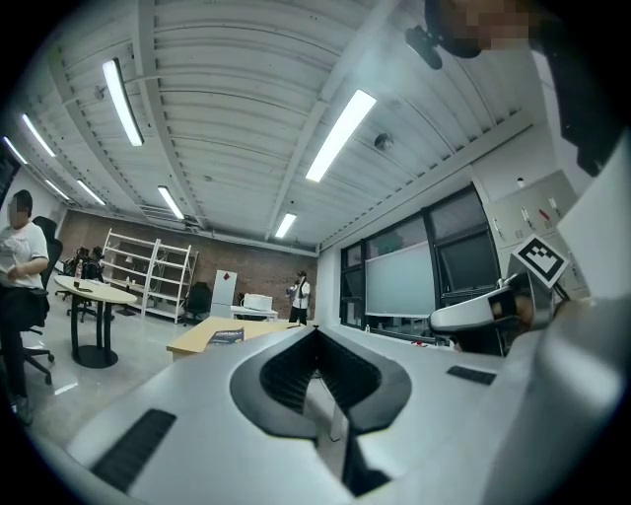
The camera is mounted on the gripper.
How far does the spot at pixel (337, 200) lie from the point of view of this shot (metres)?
Around 2.800 metres.
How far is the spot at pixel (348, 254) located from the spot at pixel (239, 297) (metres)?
Around 3.294 metres.
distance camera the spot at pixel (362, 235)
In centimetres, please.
Around 358.8 centimetres.
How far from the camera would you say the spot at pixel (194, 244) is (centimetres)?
Around 382.1 centimetres.
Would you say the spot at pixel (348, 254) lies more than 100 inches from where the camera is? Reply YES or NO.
YES.
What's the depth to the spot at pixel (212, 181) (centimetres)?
Around 235.6 centimetres.
